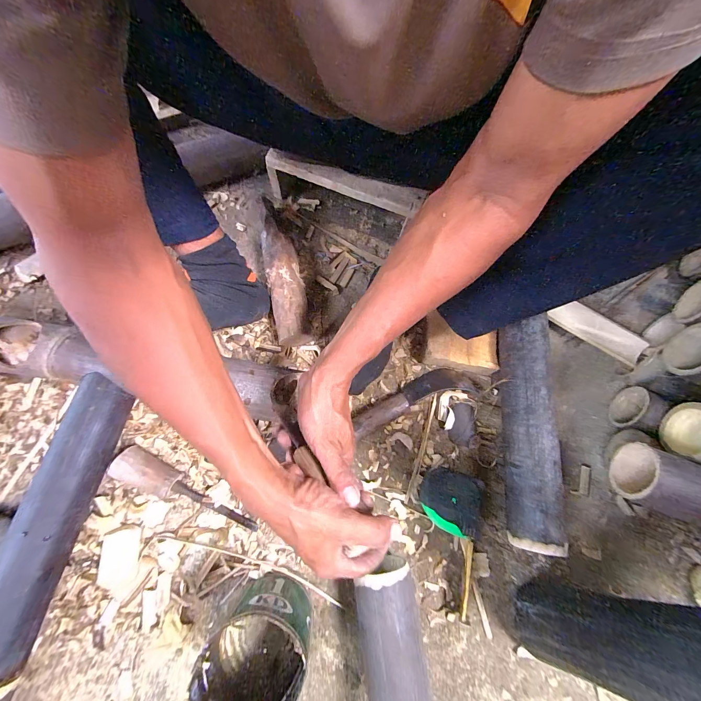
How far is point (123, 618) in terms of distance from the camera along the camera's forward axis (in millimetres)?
363

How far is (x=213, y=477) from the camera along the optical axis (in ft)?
1.390

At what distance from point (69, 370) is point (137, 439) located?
0.417ft

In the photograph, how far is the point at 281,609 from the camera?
309 mm

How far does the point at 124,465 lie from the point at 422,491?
0.400 m

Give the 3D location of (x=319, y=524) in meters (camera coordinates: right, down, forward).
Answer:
(-0.026, 0.148, 0.253)

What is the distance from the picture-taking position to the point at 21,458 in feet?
1.385

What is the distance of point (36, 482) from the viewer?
351 mm

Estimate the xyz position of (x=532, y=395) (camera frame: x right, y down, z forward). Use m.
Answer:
(0.252, 0.062, 0.411)

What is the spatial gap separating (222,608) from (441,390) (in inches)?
16.43

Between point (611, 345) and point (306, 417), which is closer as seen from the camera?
point (306, 417)

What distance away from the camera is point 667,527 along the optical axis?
17.14 inches

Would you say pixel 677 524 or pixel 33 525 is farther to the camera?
pixel 677 524

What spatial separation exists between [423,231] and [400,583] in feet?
1.246

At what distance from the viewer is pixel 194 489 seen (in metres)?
0.417

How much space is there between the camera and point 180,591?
376 mm

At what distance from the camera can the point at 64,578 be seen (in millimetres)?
372

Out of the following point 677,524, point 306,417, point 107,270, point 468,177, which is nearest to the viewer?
point 107,270

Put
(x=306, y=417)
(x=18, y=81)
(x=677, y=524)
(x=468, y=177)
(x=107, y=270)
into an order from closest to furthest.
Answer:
1. (x=18, y=81)
2. (x=107, y=270)
3. (x=468, y=177)
4. (x=306, y=417)
5. (x=677, y=524)

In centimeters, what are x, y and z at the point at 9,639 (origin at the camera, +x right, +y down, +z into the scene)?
(-35.8, 30.3, 31.2)

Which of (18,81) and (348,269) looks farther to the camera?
(348,269)

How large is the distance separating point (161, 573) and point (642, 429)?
683mm

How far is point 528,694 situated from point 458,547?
0.165 metres
